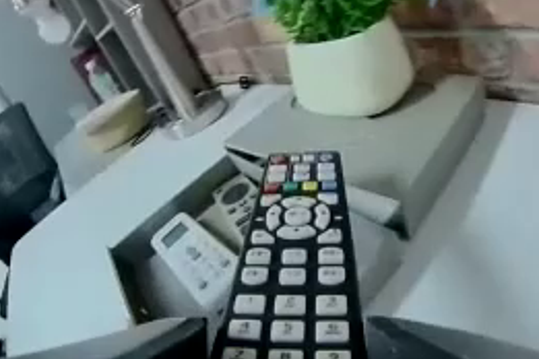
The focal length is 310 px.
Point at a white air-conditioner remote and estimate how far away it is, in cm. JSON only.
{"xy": [197, 256], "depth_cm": 27.2}
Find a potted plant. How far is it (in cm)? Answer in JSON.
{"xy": [347, 54], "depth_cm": 27.0}
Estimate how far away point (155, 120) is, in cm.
77.0
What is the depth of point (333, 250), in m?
0.121
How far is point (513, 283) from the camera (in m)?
0.173
